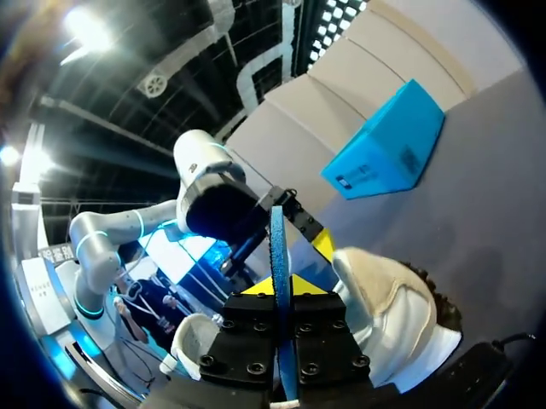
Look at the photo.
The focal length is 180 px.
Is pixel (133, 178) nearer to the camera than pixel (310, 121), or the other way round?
pixel (310, 121)
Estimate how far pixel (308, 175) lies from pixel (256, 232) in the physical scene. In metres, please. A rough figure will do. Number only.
1.7
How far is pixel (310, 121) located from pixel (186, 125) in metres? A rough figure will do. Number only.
4.1
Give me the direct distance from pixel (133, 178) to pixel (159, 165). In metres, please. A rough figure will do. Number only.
0.9
